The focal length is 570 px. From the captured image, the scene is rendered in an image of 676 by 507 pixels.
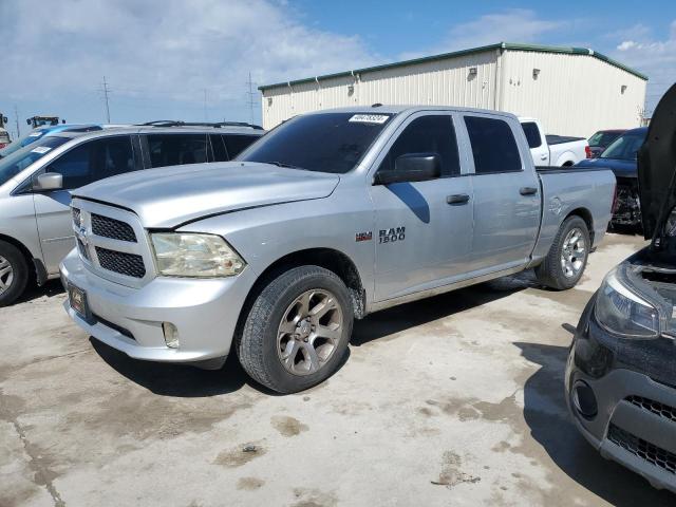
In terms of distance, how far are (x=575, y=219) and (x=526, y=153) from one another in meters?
1.13

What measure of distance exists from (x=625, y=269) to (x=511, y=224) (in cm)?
222

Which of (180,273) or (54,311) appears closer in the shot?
(180,273)

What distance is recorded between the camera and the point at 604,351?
8.20ft

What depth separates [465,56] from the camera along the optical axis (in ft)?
68.5

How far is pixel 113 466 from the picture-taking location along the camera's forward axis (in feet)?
9.62

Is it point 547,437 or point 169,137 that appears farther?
point 169,137

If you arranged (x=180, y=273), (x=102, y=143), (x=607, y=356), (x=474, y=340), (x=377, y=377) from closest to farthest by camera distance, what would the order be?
(x=607, y=356) → (x=180, y=273) → (x=377, y=377) → (x=474, y=340) → (x=102, y=143)

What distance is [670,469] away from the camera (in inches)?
88.7

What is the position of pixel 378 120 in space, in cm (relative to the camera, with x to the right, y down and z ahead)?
(31, -100, 431)

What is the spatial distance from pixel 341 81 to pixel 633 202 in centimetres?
1972

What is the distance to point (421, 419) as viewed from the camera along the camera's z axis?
341cm

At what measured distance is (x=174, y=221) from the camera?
3137 millimetres

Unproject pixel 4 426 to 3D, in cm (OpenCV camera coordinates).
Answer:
(-194, 100, 333)

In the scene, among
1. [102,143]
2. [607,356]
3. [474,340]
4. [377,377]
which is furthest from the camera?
[102,143]

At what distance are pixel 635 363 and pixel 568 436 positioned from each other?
1079mm

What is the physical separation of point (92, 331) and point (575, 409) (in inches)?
110

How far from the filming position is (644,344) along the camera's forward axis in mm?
2359

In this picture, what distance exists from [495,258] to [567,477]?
2.44 meters

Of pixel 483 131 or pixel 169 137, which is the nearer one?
pixel 483 131

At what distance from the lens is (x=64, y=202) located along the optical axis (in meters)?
5.59

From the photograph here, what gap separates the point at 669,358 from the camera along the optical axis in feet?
7.41

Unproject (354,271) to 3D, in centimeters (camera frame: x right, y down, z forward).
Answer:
(11, 13, 392)
